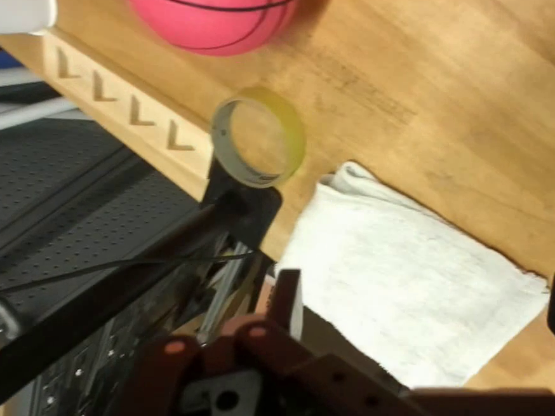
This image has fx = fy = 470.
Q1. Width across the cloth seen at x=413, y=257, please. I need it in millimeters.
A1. 210 mm.

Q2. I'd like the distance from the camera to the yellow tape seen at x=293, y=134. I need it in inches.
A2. 15.1 in.

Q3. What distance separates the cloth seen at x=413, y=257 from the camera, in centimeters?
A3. 39.6 cm.

